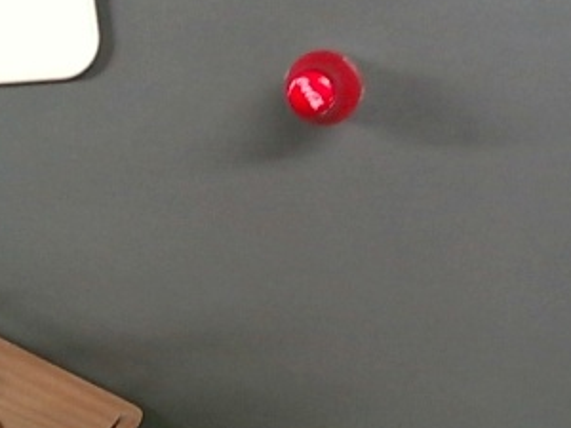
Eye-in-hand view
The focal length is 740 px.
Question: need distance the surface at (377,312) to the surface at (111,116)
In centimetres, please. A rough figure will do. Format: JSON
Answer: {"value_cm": 29}

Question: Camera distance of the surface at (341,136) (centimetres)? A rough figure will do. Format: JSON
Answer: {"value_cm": 63}

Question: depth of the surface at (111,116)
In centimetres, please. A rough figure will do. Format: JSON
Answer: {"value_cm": 65}

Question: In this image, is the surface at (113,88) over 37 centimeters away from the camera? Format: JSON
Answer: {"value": true}

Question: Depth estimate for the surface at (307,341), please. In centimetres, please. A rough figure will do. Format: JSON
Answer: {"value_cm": 67}

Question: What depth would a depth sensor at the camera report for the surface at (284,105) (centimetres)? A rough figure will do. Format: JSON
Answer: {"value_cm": 63}

